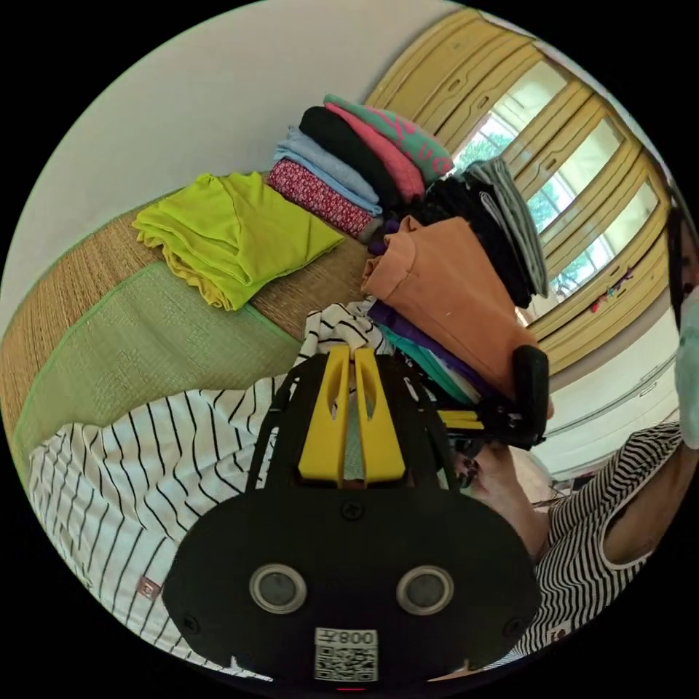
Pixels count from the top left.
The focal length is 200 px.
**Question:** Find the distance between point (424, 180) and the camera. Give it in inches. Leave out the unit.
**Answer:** 18.7

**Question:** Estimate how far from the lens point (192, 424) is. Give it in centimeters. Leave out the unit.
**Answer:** 19.4

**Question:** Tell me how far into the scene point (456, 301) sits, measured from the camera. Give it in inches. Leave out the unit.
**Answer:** 9.5

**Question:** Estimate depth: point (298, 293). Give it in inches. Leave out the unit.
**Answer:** 15.0

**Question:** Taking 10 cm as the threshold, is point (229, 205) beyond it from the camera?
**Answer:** yep

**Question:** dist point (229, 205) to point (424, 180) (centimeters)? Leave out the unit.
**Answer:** 56.2

